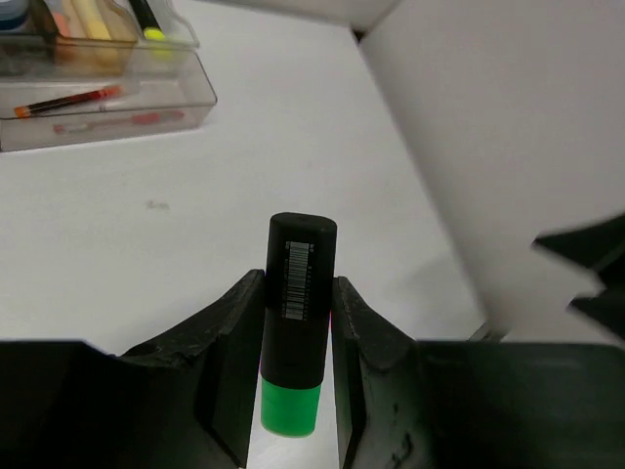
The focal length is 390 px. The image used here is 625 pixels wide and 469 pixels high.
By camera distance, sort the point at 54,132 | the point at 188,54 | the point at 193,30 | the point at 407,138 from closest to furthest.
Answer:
the point at 54,132, the point at 188,54, the point at 193,30, the point at 407,138

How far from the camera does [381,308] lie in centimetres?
61.8

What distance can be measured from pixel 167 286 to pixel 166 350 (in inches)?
14.78

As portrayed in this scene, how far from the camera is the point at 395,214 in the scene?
2.368 feet

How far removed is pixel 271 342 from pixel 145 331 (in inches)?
11.43

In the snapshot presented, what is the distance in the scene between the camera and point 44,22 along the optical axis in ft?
1.219

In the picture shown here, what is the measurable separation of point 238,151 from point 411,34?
1.678ft

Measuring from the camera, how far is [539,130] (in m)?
0.679

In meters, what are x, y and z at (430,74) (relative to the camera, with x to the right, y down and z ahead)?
(0.246, -0.341, 0.797)

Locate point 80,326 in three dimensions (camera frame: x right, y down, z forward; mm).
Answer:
(-220, 84, 361)

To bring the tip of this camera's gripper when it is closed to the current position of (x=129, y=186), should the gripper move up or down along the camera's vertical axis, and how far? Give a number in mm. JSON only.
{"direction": "up", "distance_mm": 76}

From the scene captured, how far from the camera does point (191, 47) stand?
476 mm

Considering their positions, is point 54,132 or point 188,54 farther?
point 188,54

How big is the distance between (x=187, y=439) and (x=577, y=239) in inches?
16.24

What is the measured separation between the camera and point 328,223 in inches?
5.51

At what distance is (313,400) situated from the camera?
0.171 meters

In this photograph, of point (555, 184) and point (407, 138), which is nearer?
point (555, 184)

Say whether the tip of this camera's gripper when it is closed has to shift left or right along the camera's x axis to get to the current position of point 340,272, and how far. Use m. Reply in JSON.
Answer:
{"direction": "right", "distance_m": 0.049}

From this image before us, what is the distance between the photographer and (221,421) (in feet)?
0.249

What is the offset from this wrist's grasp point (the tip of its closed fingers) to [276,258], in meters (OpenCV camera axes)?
(-0.007, -0.009, -0.008)

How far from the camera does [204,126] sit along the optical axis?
0.523 meters

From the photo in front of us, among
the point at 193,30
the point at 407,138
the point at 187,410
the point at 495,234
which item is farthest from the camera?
the point at 407,138

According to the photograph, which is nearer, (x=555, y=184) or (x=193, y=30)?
(x=193, y=30)

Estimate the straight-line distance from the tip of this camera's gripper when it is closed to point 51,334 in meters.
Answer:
0.311

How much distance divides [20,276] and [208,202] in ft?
0.693

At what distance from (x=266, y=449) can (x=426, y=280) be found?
419 millimetres

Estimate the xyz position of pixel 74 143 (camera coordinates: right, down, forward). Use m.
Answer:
(-0.256, -0.102, 0.410)
